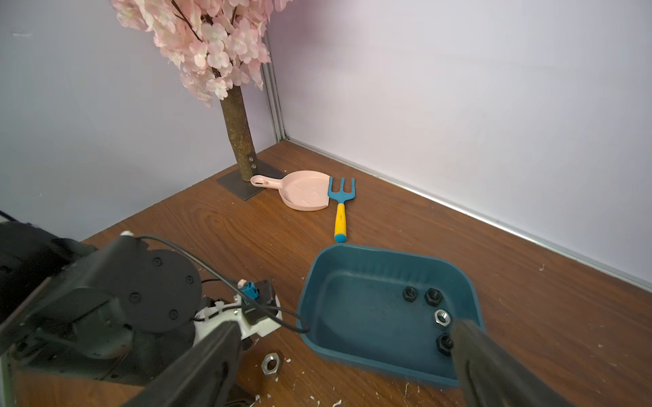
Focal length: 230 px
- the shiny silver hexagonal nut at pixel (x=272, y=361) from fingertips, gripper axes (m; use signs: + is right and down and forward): -0.10, 0.25, 0.14
